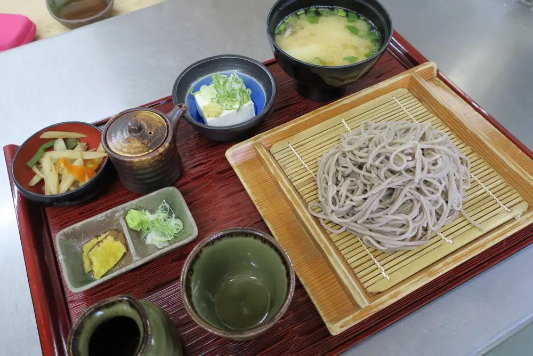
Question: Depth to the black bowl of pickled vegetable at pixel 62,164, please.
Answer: 0.473 m

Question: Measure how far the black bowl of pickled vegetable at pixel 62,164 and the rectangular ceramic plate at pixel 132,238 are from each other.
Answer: 0.102 m

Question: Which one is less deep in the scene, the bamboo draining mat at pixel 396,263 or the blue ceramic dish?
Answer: the bamboo draining mat

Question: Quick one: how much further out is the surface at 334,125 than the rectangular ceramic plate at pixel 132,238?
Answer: 0.069 m

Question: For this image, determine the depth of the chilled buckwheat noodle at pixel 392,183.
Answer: 0.450 m

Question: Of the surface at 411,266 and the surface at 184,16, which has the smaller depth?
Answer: the surface at 411,266

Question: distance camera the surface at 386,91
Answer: 0.538 m

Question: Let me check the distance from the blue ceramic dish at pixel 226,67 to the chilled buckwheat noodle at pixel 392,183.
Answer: 0.221 m

